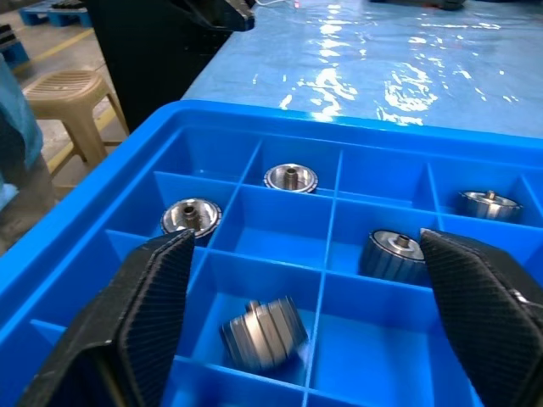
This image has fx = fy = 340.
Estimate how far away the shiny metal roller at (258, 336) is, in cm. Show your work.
Physical size ~ 3.3 cm
Edges: (228, 351), (299, 316)
Size in the image = sqrt((299 - 228)**2 + (351 - 316)**2) = 79 px
Distance from the camera = focal length * physical size / size in the image = 340 * 3.3 / 79 = 14.2 cm
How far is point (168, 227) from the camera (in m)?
0.188
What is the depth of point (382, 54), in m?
0.477
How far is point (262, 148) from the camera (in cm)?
22.8
